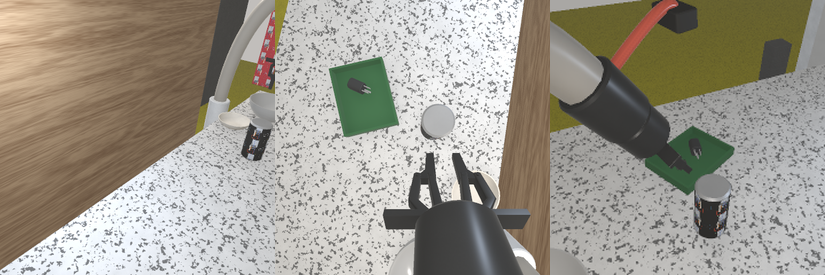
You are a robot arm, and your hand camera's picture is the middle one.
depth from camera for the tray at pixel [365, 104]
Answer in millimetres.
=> About 416 millimetres.
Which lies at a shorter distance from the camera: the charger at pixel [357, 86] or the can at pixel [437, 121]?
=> The can.
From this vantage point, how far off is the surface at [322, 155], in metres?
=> About 0.416 metres.
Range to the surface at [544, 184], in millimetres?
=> About 587 millimetres.
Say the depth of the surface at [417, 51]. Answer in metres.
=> About 0.421 metres.
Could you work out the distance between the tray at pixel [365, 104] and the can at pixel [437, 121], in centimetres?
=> About 22.5 centimetres.
